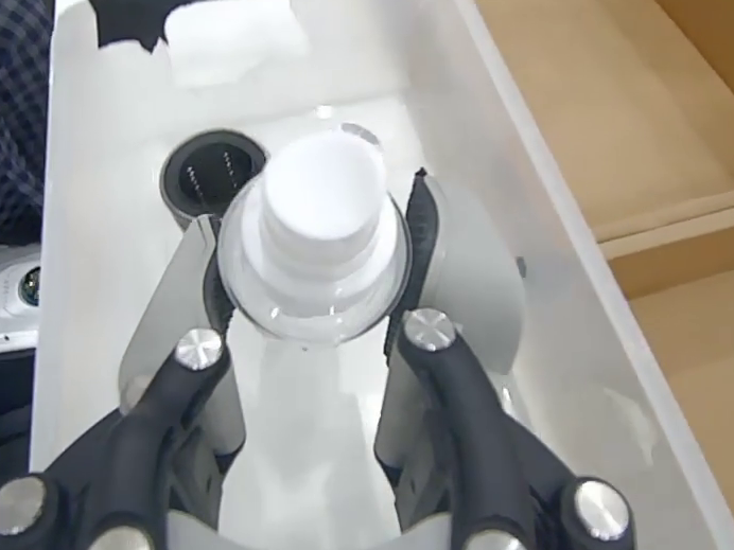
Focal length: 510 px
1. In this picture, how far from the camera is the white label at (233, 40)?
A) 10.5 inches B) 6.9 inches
A
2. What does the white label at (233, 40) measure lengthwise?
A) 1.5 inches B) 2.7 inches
B
